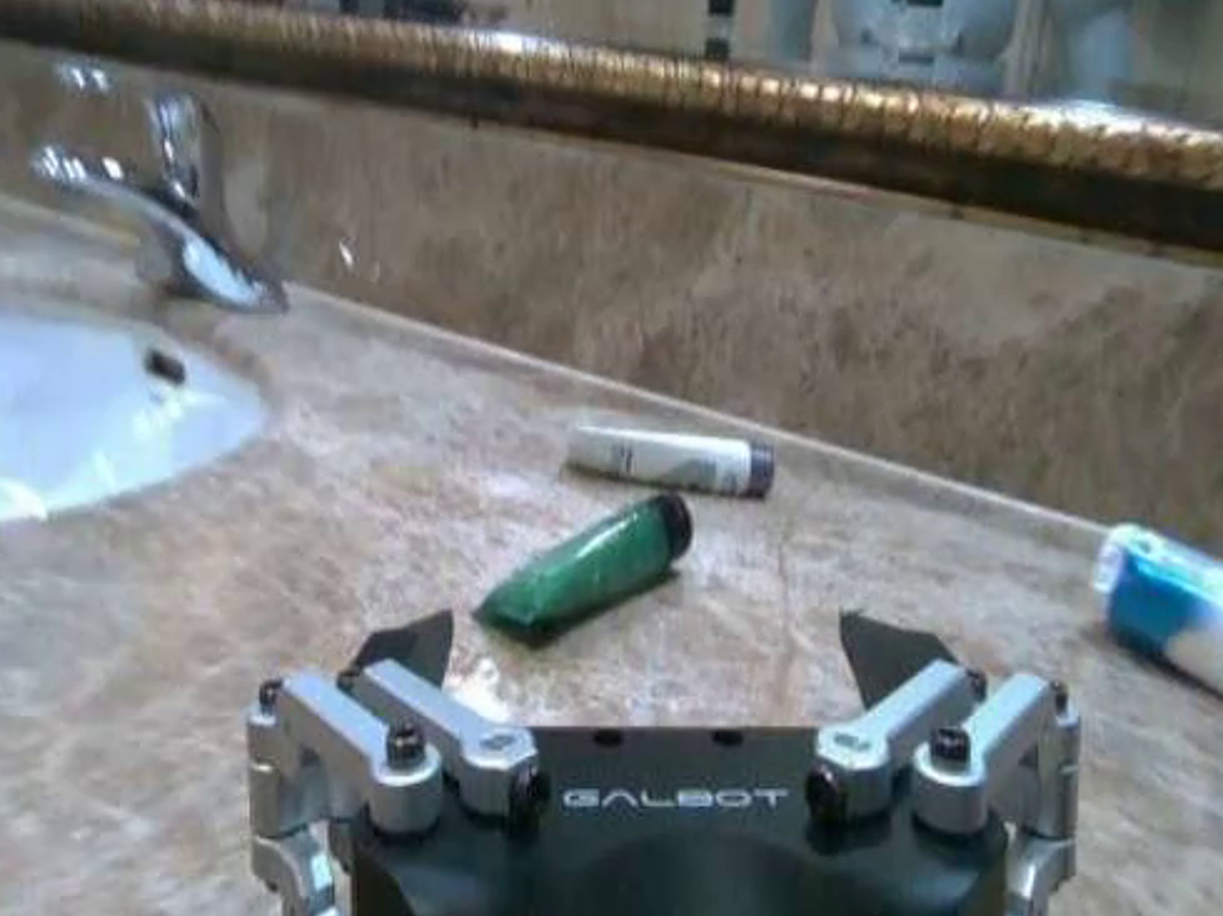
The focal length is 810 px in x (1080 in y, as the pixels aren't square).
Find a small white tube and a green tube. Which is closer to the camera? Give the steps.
Small white tube: at (662, 458), depth ≈ 44.3 cm
Green tube: at (625, 555), depth ≈ 33.5 cm
Comparison: 33.5 < 44.3
Closer to the camera: green tube
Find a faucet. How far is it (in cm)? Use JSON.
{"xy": [190, 255], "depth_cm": 62.2}
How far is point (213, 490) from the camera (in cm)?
37.5
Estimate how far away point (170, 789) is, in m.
0.218
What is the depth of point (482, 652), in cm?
29.5
